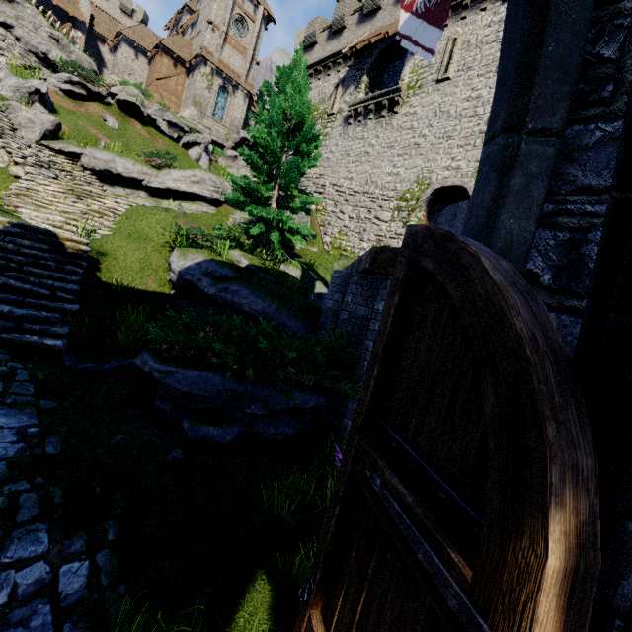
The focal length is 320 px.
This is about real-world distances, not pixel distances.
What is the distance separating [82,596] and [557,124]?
16.2ft

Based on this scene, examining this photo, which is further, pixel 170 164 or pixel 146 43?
pixel 146 43

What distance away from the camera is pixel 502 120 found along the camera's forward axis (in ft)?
6.88

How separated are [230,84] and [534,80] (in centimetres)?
4303

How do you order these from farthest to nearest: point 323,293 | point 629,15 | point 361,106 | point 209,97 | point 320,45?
point 209,97 > point 320,45 > point 361,106 > point 323,293 > point 629,15

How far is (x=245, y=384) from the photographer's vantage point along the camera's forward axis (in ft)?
18.4

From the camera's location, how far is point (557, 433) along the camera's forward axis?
93cm

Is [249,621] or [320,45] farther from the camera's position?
[320,45]

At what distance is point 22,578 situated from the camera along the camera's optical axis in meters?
2.55

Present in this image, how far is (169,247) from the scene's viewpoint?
37.5ft

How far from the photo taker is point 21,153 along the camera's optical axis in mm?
13156

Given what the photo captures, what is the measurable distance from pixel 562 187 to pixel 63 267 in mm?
9260

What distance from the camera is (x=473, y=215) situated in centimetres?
224

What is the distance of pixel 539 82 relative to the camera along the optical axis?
6.38ft

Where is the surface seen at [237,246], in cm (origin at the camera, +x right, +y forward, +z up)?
(-298, 1198, 264)

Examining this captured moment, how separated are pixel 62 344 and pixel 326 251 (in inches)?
604

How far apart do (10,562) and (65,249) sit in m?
7.59

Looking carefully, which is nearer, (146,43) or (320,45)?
(320,45)

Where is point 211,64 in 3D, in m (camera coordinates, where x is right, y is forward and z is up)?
(-11.07, 33.56, 26.69)

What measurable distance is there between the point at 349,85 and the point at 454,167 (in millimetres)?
11538

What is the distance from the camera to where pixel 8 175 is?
502 inches

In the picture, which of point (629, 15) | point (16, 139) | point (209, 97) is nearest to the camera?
point (629, 15)

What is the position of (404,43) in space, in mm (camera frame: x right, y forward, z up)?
(1590, 5684, 4893)
